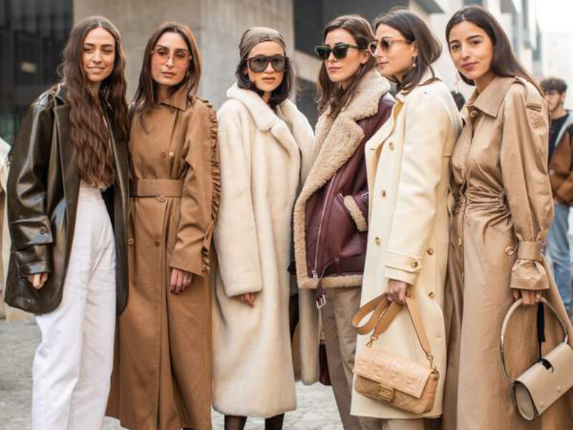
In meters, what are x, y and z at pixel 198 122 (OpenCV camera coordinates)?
(-0.48, -0.50, 4.20)

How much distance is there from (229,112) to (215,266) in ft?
2.90

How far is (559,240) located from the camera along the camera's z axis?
8469mm

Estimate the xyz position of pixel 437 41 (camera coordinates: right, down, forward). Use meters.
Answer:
(0.75, -0.86, 3.88)

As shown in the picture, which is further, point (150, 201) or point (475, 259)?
point (150, 201)

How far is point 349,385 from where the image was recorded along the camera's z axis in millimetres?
4113

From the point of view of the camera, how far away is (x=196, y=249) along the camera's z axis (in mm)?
4094

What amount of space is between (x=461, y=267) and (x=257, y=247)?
3.88ft

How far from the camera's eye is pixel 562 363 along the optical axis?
134 inches

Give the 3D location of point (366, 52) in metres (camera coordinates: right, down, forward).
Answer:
(0.44, -0.88, 4.24)

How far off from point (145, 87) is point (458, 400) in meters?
2.31

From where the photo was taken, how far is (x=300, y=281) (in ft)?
13.6

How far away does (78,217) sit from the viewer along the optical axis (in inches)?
154

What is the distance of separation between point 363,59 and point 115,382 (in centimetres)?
225

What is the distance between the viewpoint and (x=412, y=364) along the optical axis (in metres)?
3.58

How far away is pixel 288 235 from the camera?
4422 mm

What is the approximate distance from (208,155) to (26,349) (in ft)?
12.5

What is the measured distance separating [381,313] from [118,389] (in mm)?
1601

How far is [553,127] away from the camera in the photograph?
306 inches
